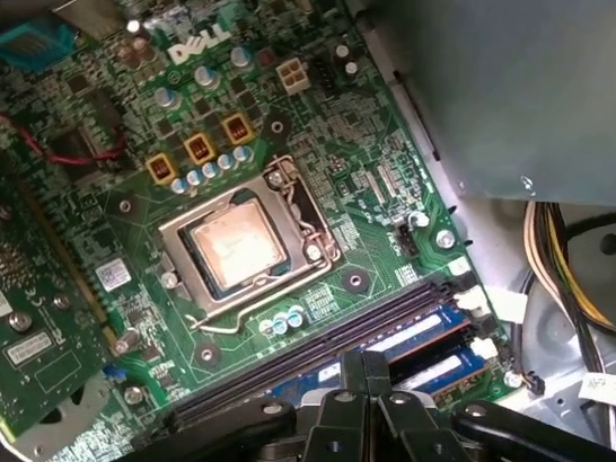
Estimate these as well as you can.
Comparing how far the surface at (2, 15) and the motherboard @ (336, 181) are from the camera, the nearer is the surface at (2, 15).
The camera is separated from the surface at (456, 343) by 18.3 centimetres.
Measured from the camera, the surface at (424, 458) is 8.4 centimetres away.
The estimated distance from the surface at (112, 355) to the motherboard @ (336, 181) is 12.2 centimetres.
